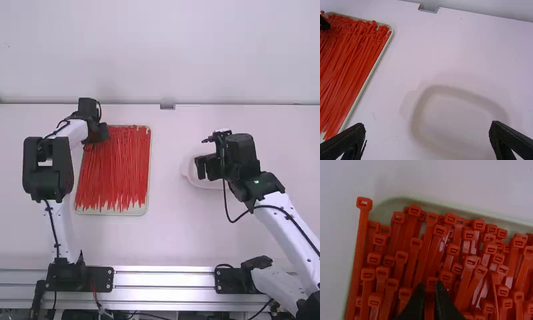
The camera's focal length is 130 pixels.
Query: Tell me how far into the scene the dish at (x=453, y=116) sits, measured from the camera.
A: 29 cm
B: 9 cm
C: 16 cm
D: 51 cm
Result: A
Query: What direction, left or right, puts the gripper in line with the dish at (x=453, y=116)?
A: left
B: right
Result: B
